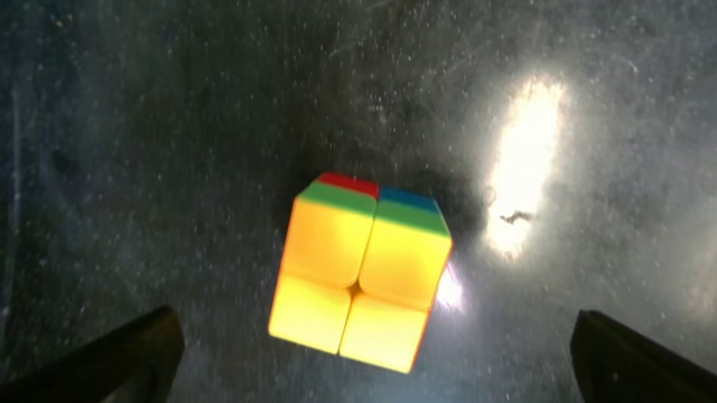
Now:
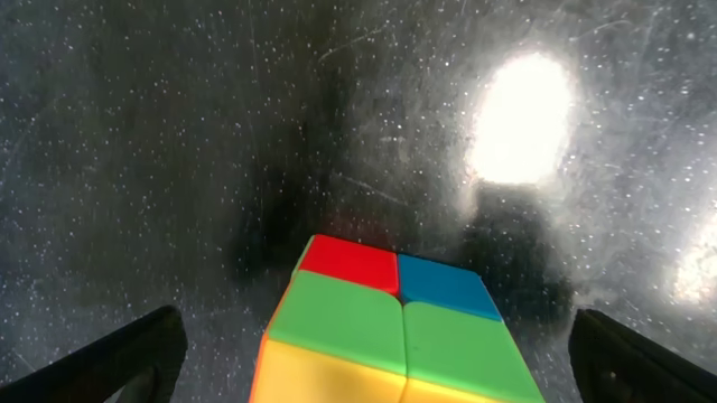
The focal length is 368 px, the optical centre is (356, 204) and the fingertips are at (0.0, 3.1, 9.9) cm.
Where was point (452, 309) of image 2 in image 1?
[408, 206]
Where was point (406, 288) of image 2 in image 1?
[382, 196]
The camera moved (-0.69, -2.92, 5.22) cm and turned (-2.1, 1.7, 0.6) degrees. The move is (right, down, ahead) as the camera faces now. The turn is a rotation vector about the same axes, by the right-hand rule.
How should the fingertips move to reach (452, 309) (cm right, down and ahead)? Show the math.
Same point in image 1: (408, 206)
Lens distortion: small
Without the rotation = (408, 206) rotated by (2.1, -1.7, -0.6) degrees = (397, 192)
Disparity in y = 192 - 309 = -117 px
Pixels from centre = 192 - 204 = -12 px
Depth = (focal length * move down - pixels from centre * move ahead) / disparity = (368 * (-2.92) - (-12) * 5.22) / (-117) = (-1074.56 - (-62.64)) / (-117) = -1011.92 / (-117) = 8.6 cm
Right of the camera = (x - centre x) * depth / focal length = (452 - 356) * 8.6 / 368 = 2.2 cm
Down from the camera = (y - centre y) * depth / focal length = (309 - 204) * 8.6 / 368 = 2.5 cm
Offset = (right, down, depth) - fingertips = (2.2, 2.5, 8.6) - (0.0, 3.1, 9.9) = (2.2, -0.6, -1.3) cm
Would the fingertips close on that exact spot? maybe
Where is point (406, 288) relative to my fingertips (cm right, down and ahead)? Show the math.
Same point in image 1: (382, 196)
Lens distortion: small
Without the rotation = (382, 196) rotated by (2.1, -1.7, -0.6) degrees = (371, 182)
Disparity in y = 182 - 288 = -106 px
Pixels from centre = 182 - 204 = -22 px
Depth = (focal length * move down - pixels from centre * move ahead) / disparity = (368 * (-2.92) - (-22) * 5.22) / (-106) = (-1074.56 - (-114.84)) / (-106) = -959.72 / (-106) = 9.1 cm
Right of the camera = (x - centre x) * depth / focal length = (406 - 356) * 9.1 / 368 = 1.2 cm
Down from the camera = (y - centre y) * depth / focal length = (288 - 204) * 9.1 / 368 = 2.1 cm
Offset = (right, down, depth) - fingertips = (1.2, 2.1, 9.1) - (0.0, 3.1, 9.9) = (1.2, -1.0, -0.8) cm
Would the fingertips close on that exact spot? maybe
